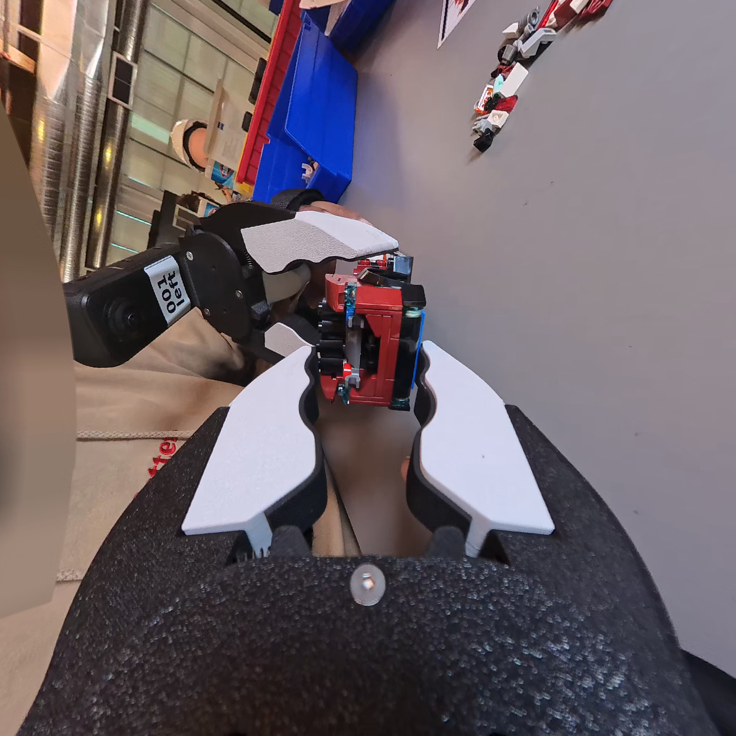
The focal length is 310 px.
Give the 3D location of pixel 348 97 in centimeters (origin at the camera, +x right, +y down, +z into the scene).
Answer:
(-3.1, -42.4, 48.5)

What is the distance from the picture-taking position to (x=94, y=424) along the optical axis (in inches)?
10.26

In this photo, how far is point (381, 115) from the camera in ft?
1.298

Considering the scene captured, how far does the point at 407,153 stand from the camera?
0.315 meters

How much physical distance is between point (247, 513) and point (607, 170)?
0.650 ft

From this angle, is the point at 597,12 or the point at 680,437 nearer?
the point at 680,437

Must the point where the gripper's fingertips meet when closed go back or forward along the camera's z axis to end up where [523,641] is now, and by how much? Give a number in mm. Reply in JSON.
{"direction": "back", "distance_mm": 101}

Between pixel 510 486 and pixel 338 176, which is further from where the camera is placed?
pixel 338 176

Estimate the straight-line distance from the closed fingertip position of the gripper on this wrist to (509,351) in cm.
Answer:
7.9

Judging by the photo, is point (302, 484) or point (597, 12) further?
point (597, 12)

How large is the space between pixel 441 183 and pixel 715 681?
0.958 feet

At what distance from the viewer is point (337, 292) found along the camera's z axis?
4.41 inches

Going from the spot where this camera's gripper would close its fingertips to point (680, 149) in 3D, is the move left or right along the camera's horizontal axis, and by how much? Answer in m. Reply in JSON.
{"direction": "right", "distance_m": 0.123}

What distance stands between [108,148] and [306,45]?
665.6 centimetres

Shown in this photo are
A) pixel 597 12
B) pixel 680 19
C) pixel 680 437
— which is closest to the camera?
pixel 680 437

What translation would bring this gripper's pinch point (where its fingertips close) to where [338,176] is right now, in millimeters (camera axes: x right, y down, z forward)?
(-40, -253, 279)

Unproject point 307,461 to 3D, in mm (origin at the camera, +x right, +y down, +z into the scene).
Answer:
(-15, 23, 75)

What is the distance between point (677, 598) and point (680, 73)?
7.79 inches

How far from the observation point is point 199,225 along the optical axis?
19.9 centimetres

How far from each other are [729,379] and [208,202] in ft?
6.453

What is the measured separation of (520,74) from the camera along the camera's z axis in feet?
0.651

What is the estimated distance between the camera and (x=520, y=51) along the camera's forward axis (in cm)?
20.6

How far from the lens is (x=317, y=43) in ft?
1.541

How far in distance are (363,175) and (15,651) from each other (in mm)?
503

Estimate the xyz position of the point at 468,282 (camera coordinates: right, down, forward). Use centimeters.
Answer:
(6.5, -5.6, 20.2)

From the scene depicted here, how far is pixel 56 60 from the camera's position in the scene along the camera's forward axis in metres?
3.657

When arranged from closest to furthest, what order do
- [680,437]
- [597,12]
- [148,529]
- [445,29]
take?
[148,529] → [680,437] → [597,12] → [445,29]
